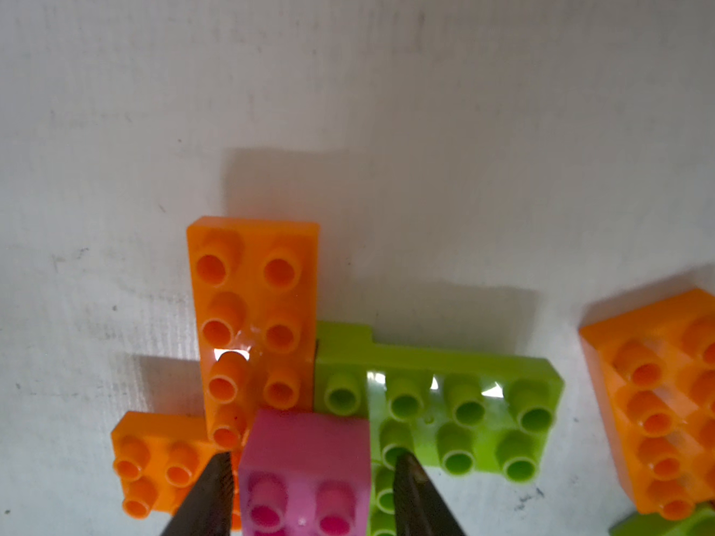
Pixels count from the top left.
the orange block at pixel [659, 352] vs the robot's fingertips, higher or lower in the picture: Higher
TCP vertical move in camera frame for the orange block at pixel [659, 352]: Up
